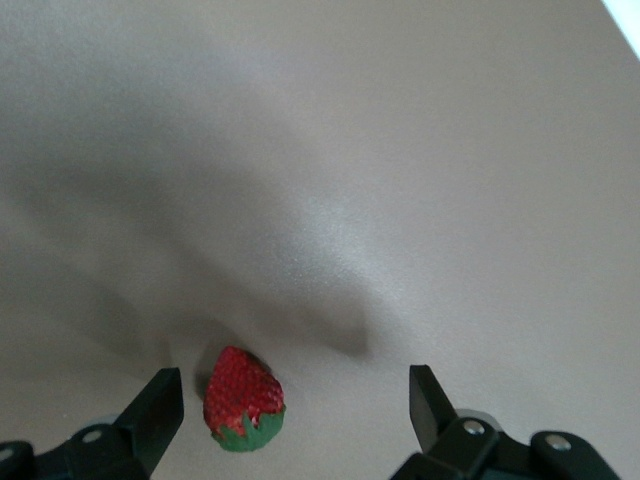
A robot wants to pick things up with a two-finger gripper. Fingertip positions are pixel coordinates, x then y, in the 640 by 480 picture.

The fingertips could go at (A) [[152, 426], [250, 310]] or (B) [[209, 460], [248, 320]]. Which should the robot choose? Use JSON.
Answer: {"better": "B", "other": "slips"}

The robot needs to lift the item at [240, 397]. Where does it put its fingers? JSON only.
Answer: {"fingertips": [[178, 398], [311, 393]]}

